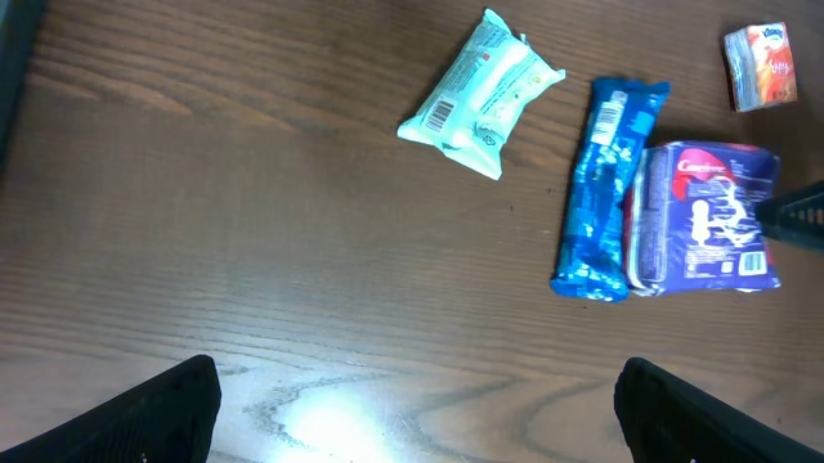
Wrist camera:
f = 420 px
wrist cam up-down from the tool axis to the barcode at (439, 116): up 1.3 centimeters
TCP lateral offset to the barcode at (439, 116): right 1.8 centimeters
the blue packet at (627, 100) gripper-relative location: right 17.5 centimeters, up 1.9 centimeters and forward 28.5 centimeters
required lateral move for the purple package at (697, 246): right
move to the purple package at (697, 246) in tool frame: right 22.2 centimeters, down 8.1 centimeters and forward 21.8 centimeters
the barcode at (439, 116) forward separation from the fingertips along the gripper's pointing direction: 24.5 centimeters
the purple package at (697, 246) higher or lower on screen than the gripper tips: higher
